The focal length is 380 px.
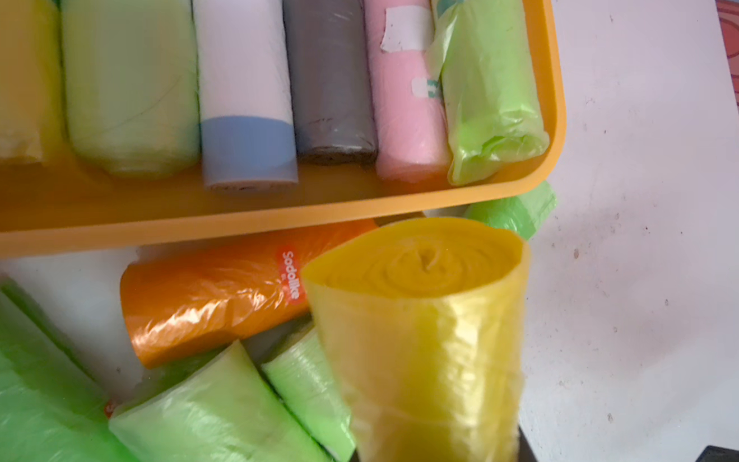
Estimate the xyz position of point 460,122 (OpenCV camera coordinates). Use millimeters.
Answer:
(49, -53, 193)

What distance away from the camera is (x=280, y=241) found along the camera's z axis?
0.197 meters

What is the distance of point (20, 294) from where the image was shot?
0.194 metres

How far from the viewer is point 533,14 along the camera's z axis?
0.221m

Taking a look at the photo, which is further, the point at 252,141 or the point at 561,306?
the point at 561,306

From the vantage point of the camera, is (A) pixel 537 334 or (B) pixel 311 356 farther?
(A) pixel 537 334

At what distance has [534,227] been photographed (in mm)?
241

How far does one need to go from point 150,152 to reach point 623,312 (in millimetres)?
359

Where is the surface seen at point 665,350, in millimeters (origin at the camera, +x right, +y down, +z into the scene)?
(285, 108, 318)

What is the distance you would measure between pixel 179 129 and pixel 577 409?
1.067 feet

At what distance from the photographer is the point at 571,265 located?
11.52 inches

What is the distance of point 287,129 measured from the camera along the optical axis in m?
0.197

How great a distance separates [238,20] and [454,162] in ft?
0.402

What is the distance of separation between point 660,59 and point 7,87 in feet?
1.611

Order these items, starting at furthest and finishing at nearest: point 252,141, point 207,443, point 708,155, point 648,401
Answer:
point 708,155, point 648,401, point 252,141, point 207,443

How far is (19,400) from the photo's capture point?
0.538ft

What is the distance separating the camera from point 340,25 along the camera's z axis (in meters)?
0.208

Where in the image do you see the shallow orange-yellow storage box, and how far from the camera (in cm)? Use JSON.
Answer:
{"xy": [241, 222], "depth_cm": 15.7}
